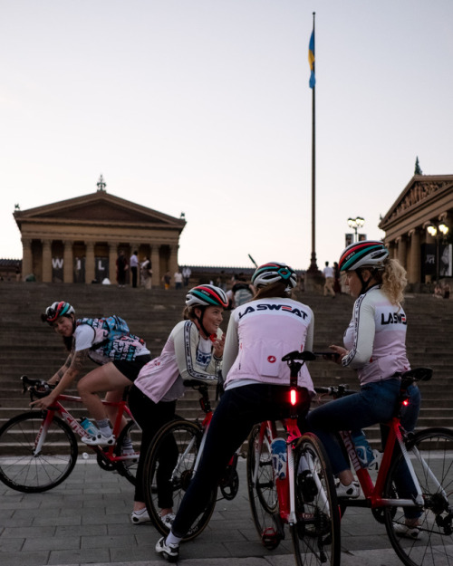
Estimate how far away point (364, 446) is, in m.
4.242
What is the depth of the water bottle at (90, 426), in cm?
594.5
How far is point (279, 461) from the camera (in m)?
3.848
